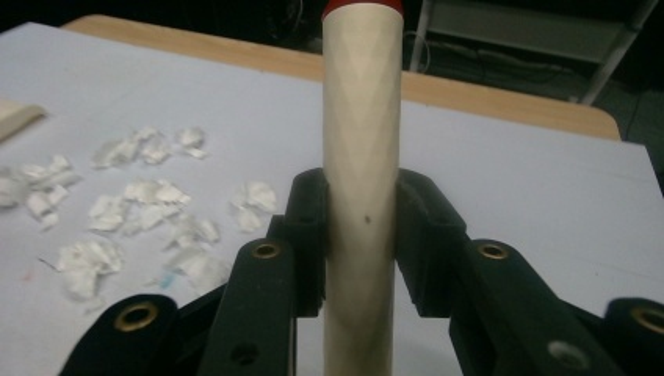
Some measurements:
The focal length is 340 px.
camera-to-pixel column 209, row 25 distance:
144.1 cm.
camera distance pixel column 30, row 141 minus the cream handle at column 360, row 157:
23.2 cm.
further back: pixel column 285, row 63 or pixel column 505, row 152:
Pixel column 285, row 63.
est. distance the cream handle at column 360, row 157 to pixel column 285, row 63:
40.9 cm.
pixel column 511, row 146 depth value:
31.8 cm.
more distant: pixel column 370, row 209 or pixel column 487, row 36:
Pixel column 487, row 36.
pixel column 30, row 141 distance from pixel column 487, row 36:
158.3 cm.
